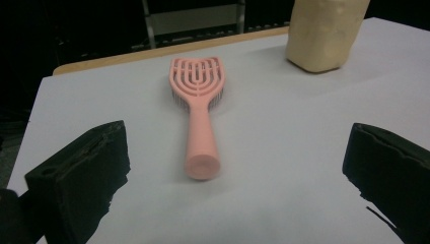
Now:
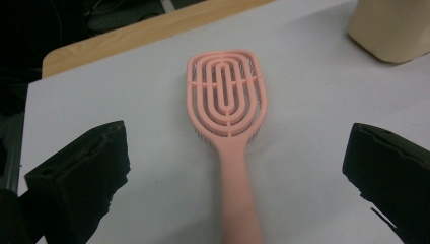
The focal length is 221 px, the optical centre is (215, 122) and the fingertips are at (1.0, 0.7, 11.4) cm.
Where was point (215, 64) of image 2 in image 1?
[191, 62]
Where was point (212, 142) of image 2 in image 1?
[185, 100]
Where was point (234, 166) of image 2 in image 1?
[199, 109]
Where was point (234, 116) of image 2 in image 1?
[202, 85]
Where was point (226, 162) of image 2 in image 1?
[194, 108]
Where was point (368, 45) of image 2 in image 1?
[298, 62]
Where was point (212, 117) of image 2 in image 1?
[187, 85]
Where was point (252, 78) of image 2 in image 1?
[216, 67]
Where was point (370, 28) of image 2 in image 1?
[297, 50]
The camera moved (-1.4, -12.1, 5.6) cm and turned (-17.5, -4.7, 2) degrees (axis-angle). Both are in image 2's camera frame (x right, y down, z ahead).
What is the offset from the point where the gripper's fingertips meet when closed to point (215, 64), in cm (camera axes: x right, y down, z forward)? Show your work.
Match in image 1: (191, 62)
Lens distortion: small
Corrected for the turn = (191, 62) rotated by (17.5, 4.7, -2) degrees = (204, -18)
Parallax in y = -18 - 64 = -82 px
Pixels from centre = -18 - 122 = -140 px
Depth = (focal length * move down - pixels from centre * move ahead) / parallax = (221 * (-12.1) - (-140) * 5.6) / (-82) = (-2674.1 - (-784)) / (-82) = -1890.1 / (-82) = 23.0 cm
Right of the camera = (x - centre x) * depth / focal length = (215 - 215) * 23.0 / 221 = 0.0 cm
Down from the camera = (y - centre y) * depth / focal length = (64 - 122) * 23.0 / 221 = -6.0 cm
From the fingertips = (right, down, depth) - fingertips = (0.0, -6.0, 23.0) - (1.0, 0.7, 11.4) = (-1.0, -6.7, 11.6) cm
Is that point where the fingertips would close? no
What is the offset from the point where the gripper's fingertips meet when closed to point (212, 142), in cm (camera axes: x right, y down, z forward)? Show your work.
Match in image 1: (185, 100)
Lens distortion: small
Corrected for the turn = (185, 100) rotated by (17.5, 4.7, -2) degrees = (200, 29)
Parallax in y = 29 - 142 = -113 px
Pixels from centre = 29 - 122 = -93 px
Depth = (focal length * move down - pixels from centre * move ahead) / parallax = (221 * (-12.1) - (-93) * 5.6) / (-113) = (-2674.1 - (-520.8)) / (-113) = -2153.3 / (-113) = 19.1 cm
Right of the camera = (x - centre x) * depth / focal length = (212 - 215) * 19.1 / 221 = -0.3 cm
Down from the camera = (y - centre y) * depth / focal length = (142 - 122) * 19.1 / 221 = 1.7 cm
From the fingertips = (right, down, depth) - fingertips = (-0.3, 1.7, 19.1) - (1.0, 0.7, 11.4) = (-1.3, 1.0, 7.7) cm
Is that point where the fingertips would close? no
